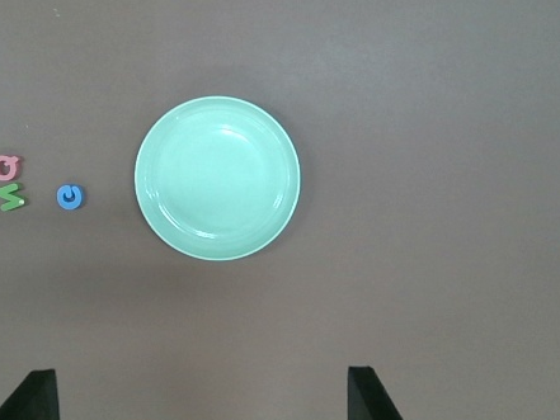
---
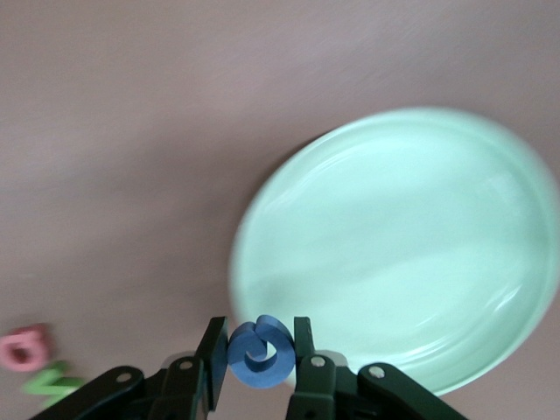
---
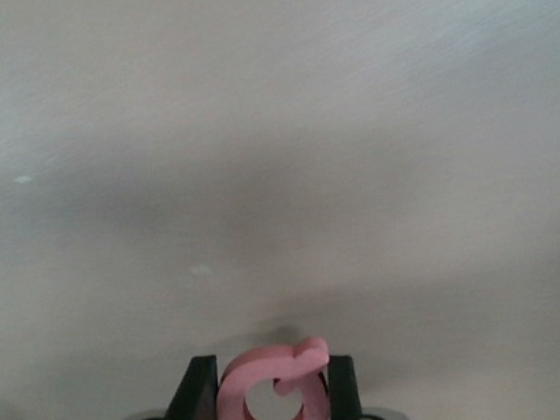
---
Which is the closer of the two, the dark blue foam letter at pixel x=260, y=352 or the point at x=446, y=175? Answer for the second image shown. The dark blue foam letter at pixel x=260, y=352.
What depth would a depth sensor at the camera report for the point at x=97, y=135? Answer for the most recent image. ~16.9 cm.
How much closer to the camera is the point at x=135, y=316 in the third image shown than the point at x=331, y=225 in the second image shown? 3.8 cm.
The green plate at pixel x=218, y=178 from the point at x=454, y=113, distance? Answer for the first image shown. ~29.7 cm.
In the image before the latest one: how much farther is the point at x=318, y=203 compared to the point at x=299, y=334 ~7.5 cm.
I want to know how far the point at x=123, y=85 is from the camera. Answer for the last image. ~16.5 cm.
